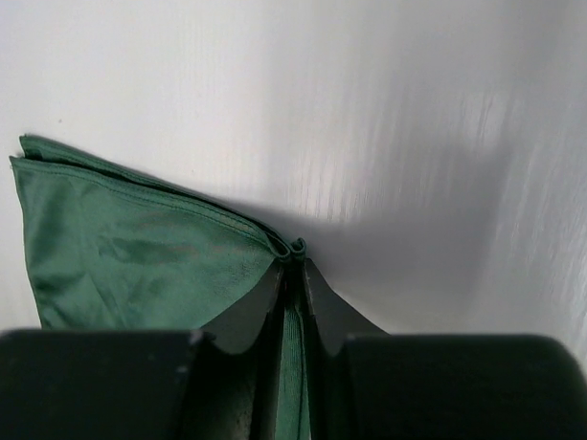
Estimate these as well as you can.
depth at the napkin at x=134, y=252	203 mm
deeper of point x=451, y=41 and point x=374, y=317	point x=374, y=317
depth reading for point x=261, y=266	158 mm
point x=401, y=386 camera depth	30 mm
sensor-to-point x=89, y=17 distance	181 mm
point x=261, y=266 to point x=374, y=317 straight line	50 mm
